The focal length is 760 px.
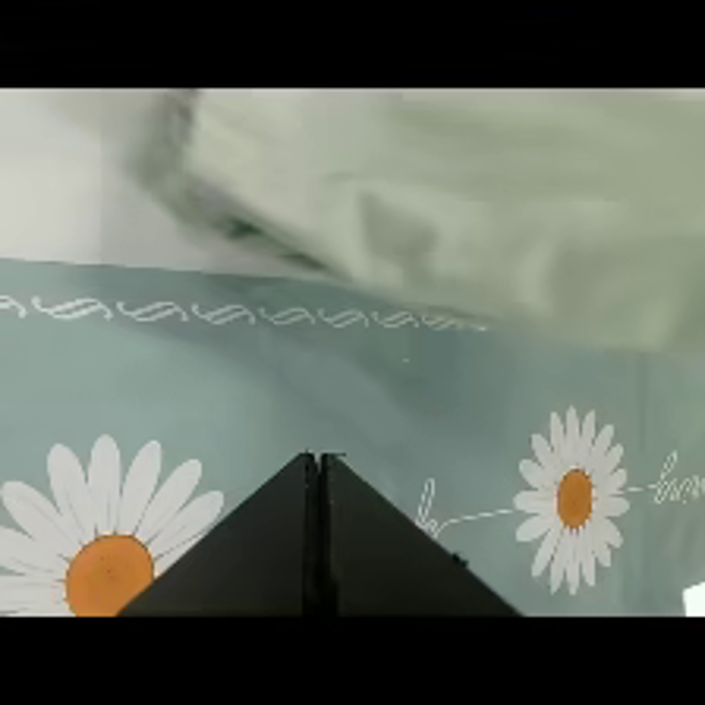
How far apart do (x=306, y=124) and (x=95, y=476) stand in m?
0.194

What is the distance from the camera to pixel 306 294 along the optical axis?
1.221 feet

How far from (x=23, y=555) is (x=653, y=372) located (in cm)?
43.8

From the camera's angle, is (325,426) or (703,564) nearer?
(325,426)

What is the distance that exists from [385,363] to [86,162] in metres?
0.179

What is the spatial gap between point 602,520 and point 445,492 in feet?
0.486

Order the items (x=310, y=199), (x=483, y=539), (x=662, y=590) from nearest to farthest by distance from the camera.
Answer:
1. (x=310, y=199)
2. (x=483, y=539)
3. (x=662, y=590)

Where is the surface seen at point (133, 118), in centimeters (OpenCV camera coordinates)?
(-8.3, -10.5, 32.0)

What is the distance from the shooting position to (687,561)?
0.566 metres

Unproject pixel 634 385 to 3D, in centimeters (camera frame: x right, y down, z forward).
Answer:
(21.5, 1.5, 53.1)

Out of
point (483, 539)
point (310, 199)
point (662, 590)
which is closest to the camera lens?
point (310, 199)

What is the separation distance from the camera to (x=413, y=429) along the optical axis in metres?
0.412

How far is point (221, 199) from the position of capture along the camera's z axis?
1.130 feet

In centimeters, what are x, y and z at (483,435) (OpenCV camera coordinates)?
(9.0, 4.2, 44.3)

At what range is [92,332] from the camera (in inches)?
12.20

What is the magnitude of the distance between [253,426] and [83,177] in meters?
0.132

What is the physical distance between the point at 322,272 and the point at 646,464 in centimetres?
30.4

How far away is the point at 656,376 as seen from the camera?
1.793 feet

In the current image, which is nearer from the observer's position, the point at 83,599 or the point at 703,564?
the point at 83,599

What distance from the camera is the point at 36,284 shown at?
0.297m

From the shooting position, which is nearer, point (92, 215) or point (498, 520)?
point (92, 215)

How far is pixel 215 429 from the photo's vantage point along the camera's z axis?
34.2 cm

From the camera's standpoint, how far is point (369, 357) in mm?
395
